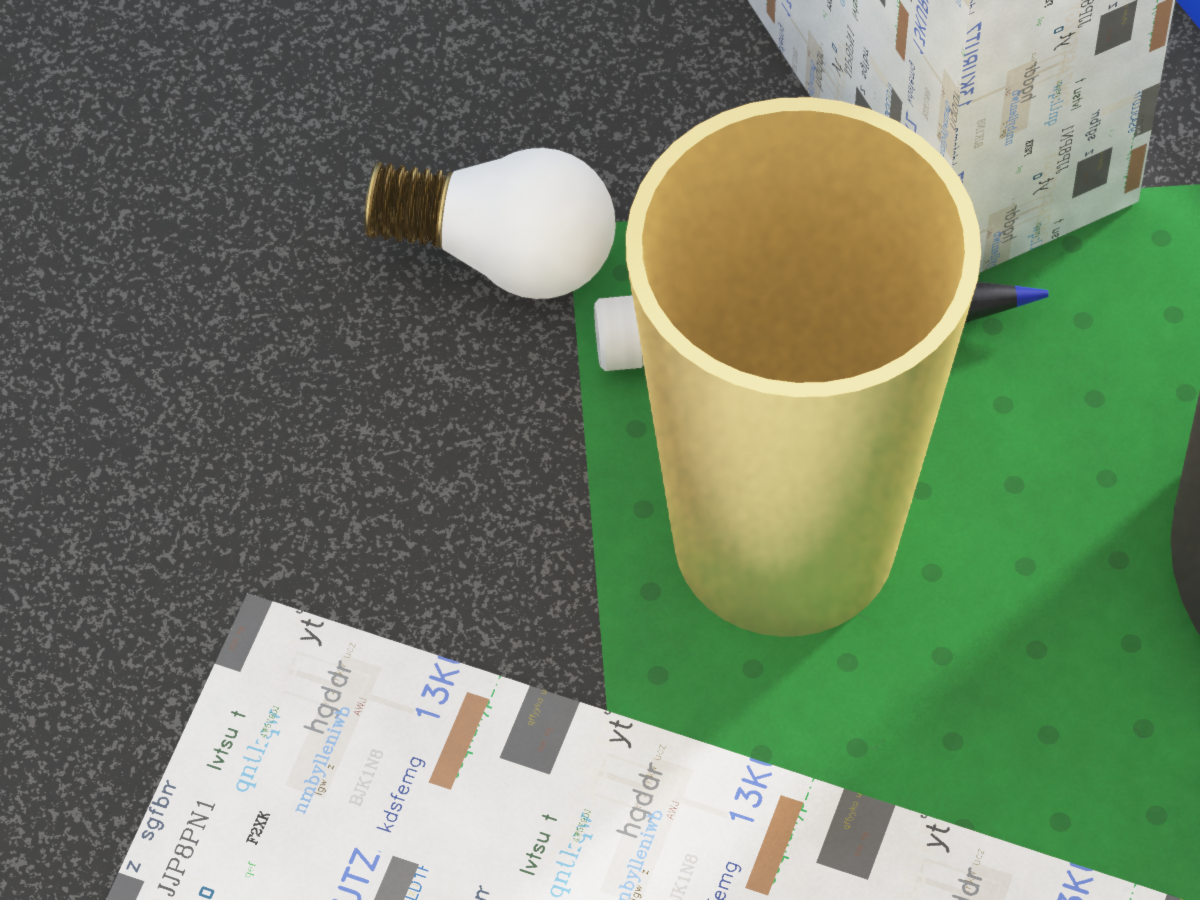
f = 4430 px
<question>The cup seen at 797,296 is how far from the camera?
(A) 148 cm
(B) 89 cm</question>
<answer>B</answer>
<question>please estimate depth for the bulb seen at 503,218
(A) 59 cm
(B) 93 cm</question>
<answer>B</answer>
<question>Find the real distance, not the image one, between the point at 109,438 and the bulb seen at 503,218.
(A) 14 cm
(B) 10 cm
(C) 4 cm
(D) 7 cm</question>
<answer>B</answer>
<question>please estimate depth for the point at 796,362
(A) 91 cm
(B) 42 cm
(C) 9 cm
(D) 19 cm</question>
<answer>A</answer>
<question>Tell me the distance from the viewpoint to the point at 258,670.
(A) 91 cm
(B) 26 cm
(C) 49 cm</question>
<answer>A</answer>
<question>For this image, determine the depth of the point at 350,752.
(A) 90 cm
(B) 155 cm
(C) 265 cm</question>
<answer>A</answer>
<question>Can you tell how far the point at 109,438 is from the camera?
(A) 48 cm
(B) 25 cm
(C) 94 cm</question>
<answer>C</answer>
